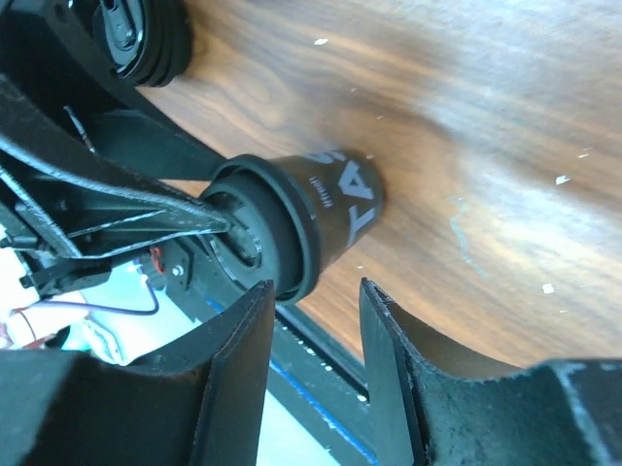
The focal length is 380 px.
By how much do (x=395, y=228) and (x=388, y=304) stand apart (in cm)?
16.5

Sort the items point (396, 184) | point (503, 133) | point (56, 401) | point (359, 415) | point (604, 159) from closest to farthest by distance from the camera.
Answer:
point (56, 401) < point (604, 159) < point (503, 133) < point (396, 184) < point (359, 415)

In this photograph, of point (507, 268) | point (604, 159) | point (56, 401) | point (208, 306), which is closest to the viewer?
point (56, 401)

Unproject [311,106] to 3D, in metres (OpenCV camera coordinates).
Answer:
(-0.005, -0.098, 0.282)

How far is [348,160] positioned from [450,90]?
7.3cm

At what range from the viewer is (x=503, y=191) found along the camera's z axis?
0.219 meters

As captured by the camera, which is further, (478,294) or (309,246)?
(478,294)

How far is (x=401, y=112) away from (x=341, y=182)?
0.203 feet

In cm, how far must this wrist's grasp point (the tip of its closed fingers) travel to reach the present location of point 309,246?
4.6

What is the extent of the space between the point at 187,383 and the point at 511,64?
0.215 m

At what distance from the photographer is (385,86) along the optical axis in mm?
242

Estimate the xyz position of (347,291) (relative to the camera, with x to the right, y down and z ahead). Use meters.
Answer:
(0.024, 0.045, 0.327)

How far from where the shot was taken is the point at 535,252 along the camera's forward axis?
22.0 centimetres

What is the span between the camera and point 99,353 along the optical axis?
87.9cm

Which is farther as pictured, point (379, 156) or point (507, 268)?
point (379, 156)

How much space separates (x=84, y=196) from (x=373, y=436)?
328 millimetres

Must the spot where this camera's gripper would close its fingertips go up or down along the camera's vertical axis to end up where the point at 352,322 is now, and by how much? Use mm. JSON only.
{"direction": "down", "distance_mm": 56}

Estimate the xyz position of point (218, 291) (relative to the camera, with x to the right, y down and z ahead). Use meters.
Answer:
(-0.120, 0.063, 0.455)

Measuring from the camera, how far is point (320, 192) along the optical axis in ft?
0.683

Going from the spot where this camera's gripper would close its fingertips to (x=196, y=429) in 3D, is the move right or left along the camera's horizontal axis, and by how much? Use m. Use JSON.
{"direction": "left", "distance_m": 0.017}

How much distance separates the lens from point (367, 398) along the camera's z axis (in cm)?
35.8

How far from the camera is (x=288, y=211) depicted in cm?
19.6

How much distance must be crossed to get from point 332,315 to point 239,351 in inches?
10.69

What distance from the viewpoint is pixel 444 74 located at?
217 mm

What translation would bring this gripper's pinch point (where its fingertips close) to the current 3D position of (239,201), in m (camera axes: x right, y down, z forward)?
(-0.040, -0.037, 0.049)

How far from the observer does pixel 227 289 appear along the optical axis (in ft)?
1.447

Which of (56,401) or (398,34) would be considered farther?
(398,34)
